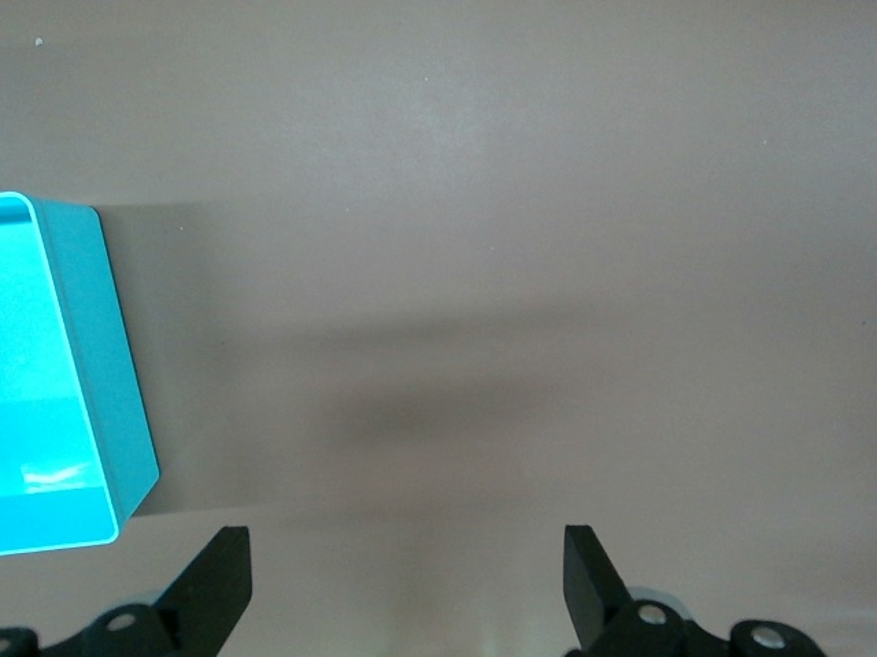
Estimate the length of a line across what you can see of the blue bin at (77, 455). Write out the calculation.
True size ~ 32.0 cm
Edge pixels: (79, 205), (79, 545)
Apparent size = 545 - 205 = 340 px
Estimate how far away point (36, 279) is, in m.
0.54
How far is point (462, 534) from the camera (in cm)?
61.9
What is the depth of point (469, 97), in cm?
50.8
